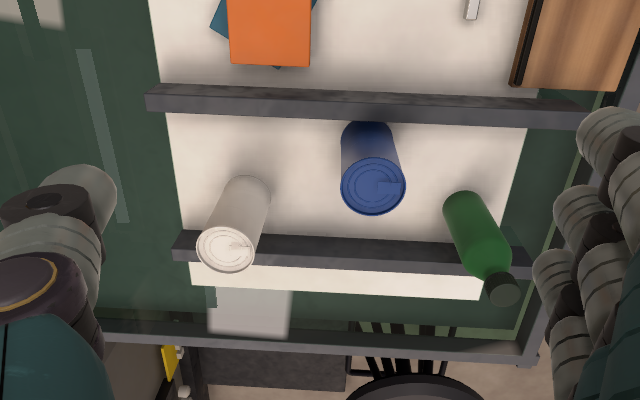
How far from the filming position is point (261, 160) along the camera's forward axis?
1.862 feet

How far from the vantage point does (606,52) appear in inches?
18.42

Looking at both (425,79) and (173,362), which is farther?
(173,362)

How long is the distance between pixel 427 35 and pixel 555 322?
0.382m

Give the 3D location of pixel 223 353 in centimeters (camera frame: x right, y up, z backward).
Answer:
(-43.2, -68.6, -189.4)

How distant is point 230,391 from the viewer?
209.3cm

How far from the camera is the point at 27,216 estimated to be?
157mm

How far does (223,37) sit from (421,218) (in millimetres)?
352

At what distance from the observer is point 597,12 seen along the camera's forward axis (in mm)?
449

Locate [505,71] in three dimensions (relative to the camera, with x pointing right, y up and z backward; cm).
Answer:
(21.8, 15.1, -49.7)

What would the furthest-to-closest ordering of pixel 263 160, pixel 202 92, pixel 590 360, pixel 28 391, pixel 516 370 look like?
pixel 516 370 > pixel 263 160 > pixel 202 92 > pixel 590 360 > pixel 28 391

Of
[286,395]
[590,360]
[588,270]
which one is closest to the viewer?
[590,360]

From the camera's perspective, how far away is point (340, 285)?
668mm

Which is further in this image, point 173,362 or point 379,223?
point 173,362

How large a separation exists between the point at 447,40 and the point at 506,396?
6.693 feet

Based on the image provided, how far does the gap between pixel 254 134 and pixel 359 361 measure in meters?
1.644

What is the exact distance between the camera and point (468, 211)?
1.728ft

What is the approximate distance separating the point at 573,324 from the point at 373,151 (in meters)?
0.286

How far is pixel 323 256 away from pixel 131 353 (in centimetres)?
105.8

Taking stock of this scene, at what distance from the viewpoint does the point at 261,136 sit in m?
0.551

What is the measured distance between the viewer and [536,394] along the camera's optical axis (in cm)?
200.2

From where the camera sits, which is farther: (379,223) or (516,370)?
(516,370)

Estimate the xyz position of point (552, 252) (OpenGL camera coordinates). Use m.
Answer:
(0.117, -0.026, -0.213)
